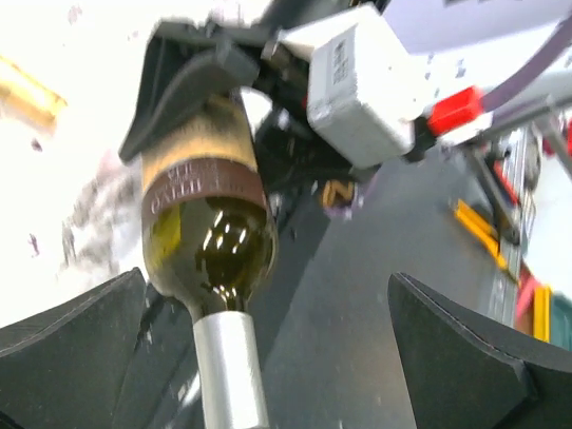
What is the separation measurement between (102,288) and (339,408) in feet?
1.330

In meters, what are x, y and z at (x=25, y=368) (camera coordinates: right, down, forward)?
(-0.051, 0.030, 0.079)

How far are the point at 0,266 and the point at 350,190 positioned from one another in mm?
405

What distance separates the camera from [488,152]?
81.1 centimetres

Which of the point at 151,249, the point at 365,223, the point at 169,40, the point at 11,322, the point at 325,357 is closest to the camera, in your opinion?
the point at 151,249

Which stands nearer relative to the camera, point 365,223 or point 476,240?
point 365,223

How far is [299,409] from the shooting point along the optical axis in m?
0.425

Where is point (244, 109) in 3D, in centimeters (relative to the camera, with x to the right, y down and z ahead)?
(-2.8, -7.0, 27.9)

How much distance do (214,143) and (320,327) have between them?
12.05 inches

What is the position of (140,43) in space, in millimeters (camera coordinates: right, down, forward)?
(-148, -174, 424)

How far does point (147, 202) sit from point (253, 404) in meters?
0.116

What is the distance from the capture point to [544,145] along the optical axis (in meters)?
1.160

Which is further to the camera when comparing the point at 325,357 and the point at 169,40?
the point at 325,357

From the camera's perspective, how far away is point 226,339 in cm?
17.5

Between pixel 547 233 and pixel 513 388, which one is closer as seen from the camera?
pixel 513 388

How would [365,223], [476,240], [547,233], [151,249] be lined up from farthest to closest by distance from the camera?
[547,233] > [476,240] > [365,223] > [151,249]

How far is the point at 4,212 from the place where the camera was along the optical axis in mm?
310

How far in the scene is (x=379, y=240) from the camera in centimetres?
58.0

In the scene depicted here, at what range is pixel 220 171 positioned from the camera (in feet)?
0.711

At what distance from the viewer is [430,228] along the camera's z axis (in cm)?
67.0

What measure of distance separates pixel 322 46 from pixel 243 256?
0.101 m

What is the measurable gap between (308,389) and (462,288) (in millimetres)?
373

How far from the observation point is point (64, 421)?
0.305 ft
